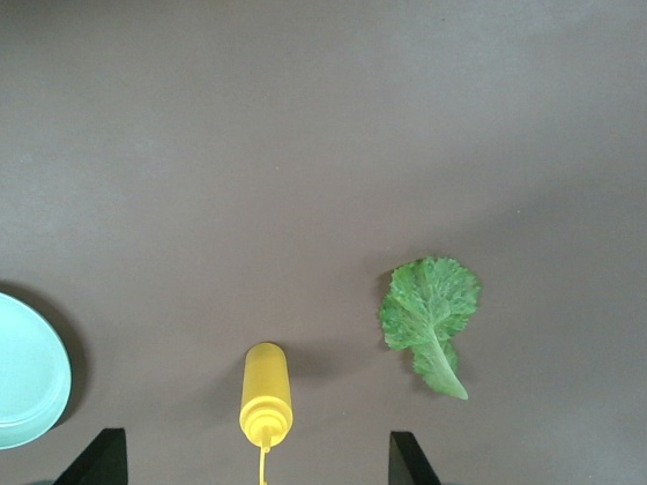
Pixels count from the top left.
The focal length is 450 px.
If we keep only the pixel columns to the left of the green lettuce leaf's center, is the yellow squeeze bottle located at column 267, row 416's center kept? Answer in JSON. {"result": "yes"}
If a box is put right beside the yellow squeeze bottle located at column 267, row 416 on its left-hand side in the picture, is it horizontally closer to the green lettuce leaf than the yellow squeeze bottle located at column 267, row 416 is? Answer in JSON. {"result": "no"}
If this photo were flipped upside down, would the green lettuce leaf appear above the yellow squeeze bottle located at column 267, row 416? Answer in JSON. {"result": "no"}
